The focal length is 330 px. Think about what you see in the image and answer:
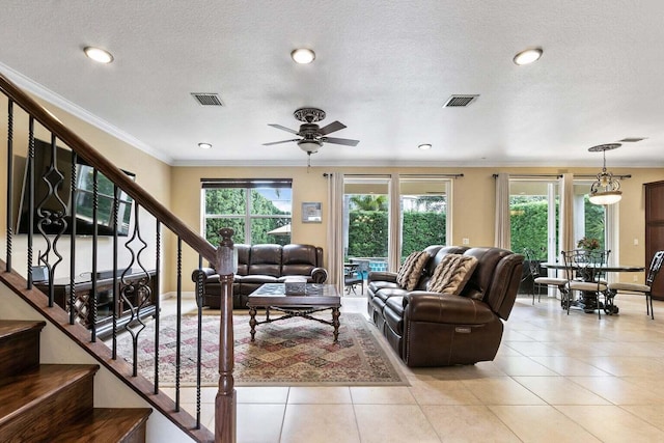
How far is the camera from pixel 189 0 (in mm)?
1995

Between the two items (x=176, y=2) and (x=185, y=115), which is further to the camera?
(x=185, y=115)

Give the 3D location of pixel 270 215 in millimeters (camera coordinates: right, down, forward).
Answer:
(-1209, -122, 6410)

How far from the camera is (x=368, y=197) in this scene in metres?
6.48

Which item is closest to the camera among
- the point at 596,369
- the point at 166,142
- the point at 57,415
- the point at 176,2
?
the point at 57,415

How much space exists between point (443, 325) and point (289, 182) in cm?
425

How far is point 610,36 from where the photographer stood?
7.64ft

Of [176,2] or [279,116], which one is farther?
[279,116]

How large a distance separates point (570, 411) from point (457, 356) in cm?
82

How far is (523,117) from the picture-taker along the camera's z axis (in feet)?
13.0

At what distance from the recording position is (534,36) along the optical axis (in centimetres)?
233

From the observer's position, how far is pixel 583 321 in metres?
4.52

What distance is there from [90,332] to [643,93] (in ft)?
16.2

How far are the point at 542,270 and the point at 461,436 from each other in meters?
5.77

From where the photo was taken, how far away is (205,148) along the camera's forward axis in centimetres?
541

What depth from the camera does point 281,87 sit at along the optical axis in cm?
315

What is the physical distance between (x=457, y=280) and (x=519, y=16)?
2.10 m

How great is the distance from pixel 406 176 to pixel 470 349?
402cm

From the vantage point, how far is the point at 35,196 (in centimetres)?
306

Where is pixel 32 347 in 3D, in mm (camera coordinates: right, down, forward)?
(-1290, 541, 1410)

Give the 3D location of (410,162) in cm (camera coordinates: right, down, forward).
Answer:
(150, -113, 625)

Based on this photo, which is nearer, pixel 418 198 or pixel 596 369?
pixel 596 369

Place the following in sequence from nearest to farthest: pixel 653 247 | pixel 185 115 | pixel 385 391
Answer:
1. pixel 385 391
2. pixel 185 115
3. pixel 653 247
